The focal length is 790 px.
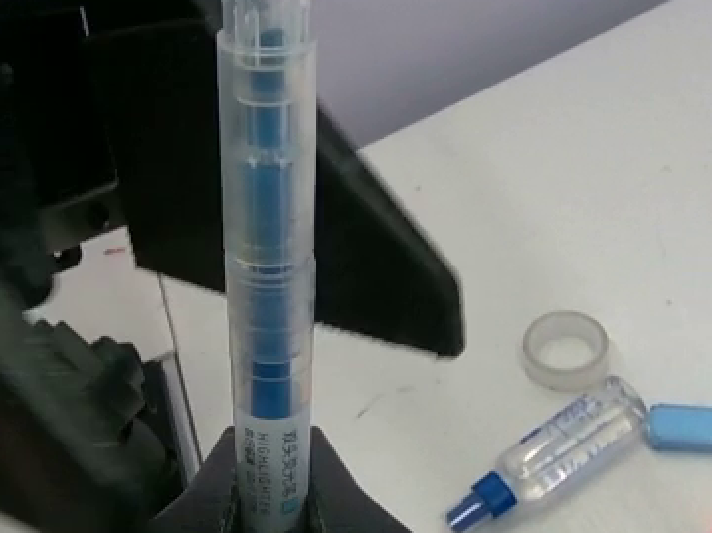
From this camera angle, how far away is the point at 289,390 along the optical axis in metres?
0.093

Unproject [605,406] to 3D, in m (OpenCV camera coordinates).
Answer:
(0.139, 0.079, 0.448)

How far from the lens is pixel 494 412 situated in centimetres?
49.4

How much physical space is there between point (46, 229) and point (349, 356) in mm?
416

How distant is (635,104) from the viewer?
0.648m

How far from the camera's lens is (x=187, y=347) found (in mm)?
608

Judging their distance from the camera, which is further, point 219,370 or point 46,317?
point 46,317

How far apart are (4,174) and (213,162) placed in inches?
1.45

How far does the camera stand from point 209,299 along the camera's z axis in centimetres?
63.7

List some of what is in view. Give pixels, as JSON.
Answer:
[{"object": "clear blue pen", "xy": [269, 201]}]

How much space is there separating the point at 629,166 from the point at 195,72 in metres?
0.532

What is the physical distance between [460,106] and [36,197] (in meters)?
0.599

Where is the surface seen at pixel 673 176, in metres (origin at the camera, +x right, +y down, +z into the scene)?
(0.225, -0.063, 0.586)

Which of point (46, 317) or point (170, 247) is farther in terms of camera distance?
point (46, 317)

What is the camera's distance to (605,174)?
0.606 meters

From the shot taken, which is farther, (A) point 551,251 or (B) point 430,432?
(A) point 551,251

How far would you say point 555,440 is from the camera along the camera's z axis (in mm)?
442

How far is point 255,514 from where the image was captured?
4.11 inches
